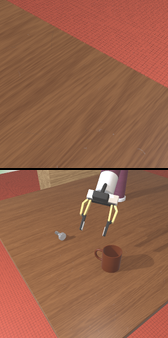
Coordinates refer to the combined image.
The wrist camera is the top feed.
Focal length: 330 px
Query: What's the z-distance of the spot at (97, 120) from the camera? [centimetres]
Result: About 33.8 cm.
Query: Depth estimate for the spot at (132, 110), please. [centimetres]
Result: About 35.9 cm.
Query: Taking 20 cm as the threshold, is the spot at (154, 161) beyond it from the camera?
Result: Yes.
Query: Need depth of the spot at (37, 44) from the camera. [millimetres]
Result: About 417 mm.
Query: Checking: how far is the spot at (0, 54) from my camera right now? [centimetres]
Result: About 39.0 cm.
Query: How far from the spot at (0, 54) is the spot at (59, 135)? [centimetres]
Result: About 13.5 cm.
